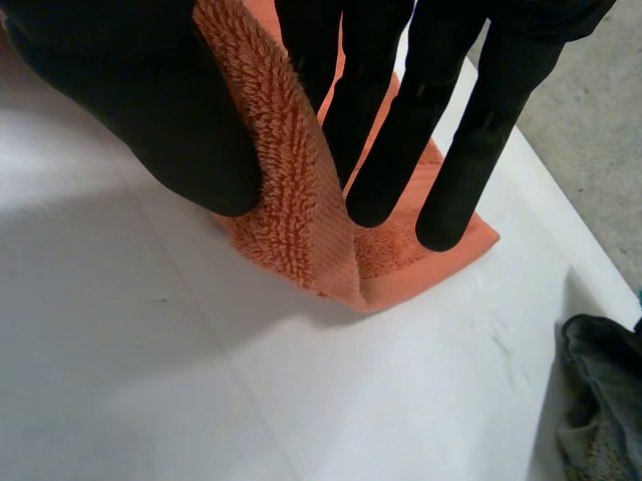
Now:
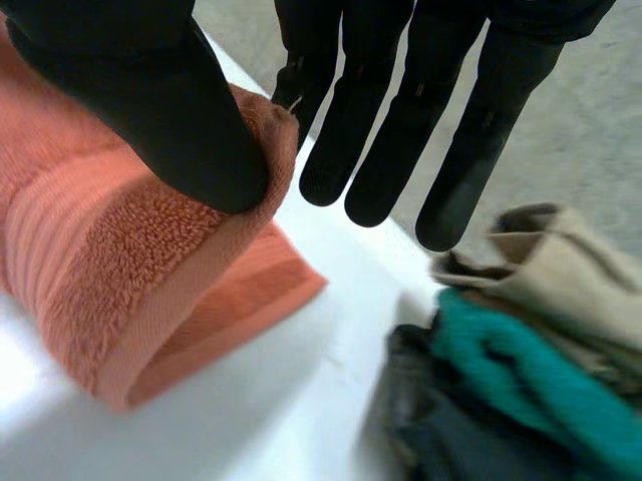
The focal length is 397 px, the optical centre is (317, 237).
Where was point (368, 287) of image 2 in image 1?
[536, 254]
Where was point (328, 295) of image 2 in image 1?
[496, 251]
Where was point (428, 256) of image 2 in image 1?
[593, 229]
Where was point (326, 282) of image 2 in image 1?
[496, 236]
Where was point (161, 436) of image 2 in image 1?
[299, 417]
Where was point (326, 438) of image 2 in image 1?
[496, 455]
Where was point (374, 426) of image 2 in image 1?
[548, 447]
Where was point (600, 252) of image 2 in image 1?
out of view
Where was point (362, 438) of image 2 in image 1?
[536, 463]
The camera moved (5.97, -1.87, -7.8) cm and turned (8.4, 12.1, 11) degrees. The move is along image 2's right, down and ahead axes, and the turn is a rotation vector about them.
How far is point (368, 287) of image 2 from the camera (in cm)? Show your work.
In image 1: (536, 254)
Lens distortion: small
Without the rotation = (536, 254) rotated by (-8.4, -12.1, -11) degrees = (443, 277)
Shift in x = 443 - 368 = 75 px
Pixels from centre = 443 - 317 = 126 px
Depth = (focal length * move right - pixels from centre * move ahead) / shift = (397 * 5.97 - 126 * (-7.8)) / 75 = (2370.09 - (-982.8)) / 75 = 3352.89 / 75 = 44.7 cm
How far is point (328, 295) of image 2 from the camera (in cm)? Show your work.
In image 1: (496, 251)
Lens distortion: small
Without the rotation = (496, 251) rotated by (-8.4, -12.1, -11) degrees = (409, 282)
Shift in x = 409 - 328 = 81 px
Pixels from centre = 409 - 317 = 92 px
Depth = (focal length * move right - pixels from centre * move ahead) / shift = (397 * 5.97 - 92 * (-7.8)) / 81 = (2370.09 - (-717.6)) / 81 = 3087.69 / 81 = 38.1 cm
